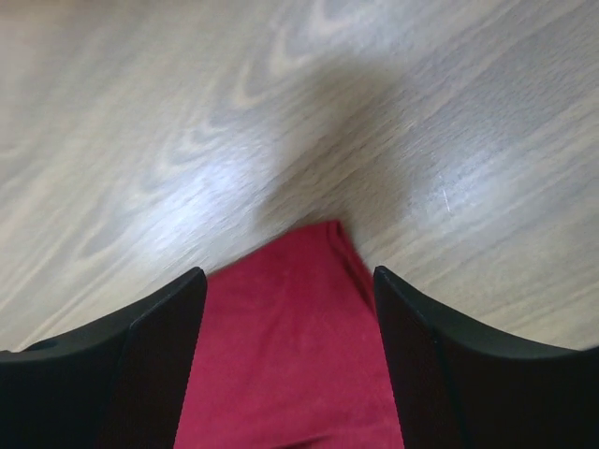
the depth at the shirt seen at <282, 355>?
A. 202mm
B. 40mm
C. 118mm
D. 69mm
A
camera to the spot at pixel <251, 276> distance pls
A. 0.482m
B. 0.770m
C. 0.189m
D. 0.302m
C
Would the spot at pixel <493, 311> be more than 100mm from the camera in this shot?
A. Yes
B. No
A
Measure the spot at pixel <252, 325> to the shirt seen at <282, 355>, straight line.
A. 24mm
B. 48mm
A
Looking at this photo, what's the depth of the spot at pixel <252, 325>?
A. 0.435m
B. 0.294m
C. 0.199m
C
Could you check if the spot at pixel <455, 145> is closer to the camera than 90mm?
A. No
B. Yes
A
